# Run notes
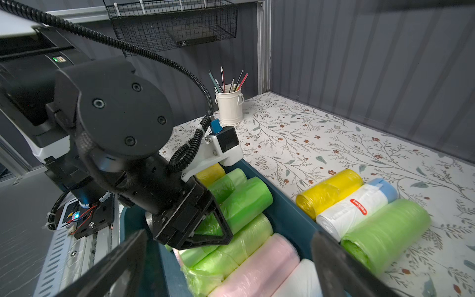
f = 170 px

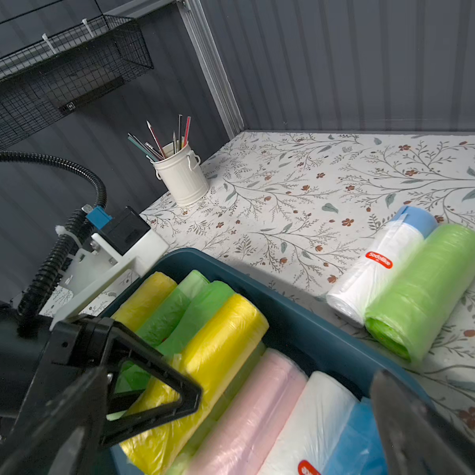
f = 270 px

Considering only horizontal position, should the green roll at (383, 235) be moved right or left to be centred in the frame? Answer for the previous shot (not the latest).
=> left
